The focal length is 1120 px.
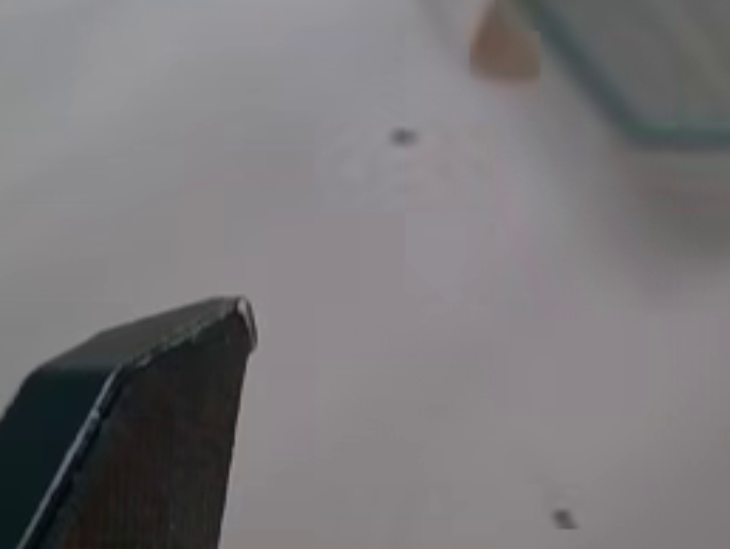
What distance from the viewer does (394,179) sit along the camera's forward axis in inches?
12.11

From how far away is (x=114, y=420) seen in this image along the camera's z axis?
0.244ft

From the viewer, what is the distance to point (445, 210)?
29.7 cm

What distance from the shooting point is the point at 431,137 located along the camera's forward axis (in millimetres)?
314

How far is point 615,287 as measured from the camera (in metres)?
0.271

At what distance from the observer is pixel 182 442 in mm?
86
